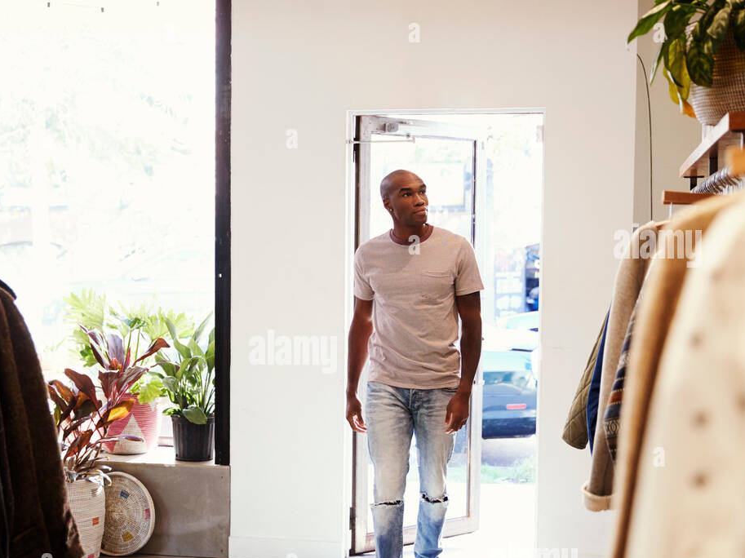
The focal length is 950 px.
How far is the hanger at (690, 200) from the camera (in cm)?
226.8
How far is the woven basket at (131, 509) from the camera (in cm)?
449.2
